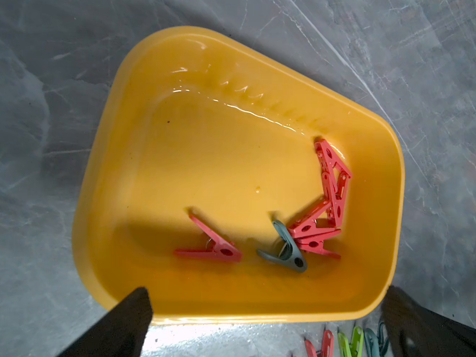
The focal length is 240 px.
Q1. Would moving the red clothespin at (222, 250) rightward in the camera view bring it horizontally closer to the green clothespin at (351, 349)?
A1. yes

Q2. Reading the scene left to right like a line of text, which comes first, the red clothespin at (222, 250) or the green clothespin at (351, 349)?
A2. the red clothespin

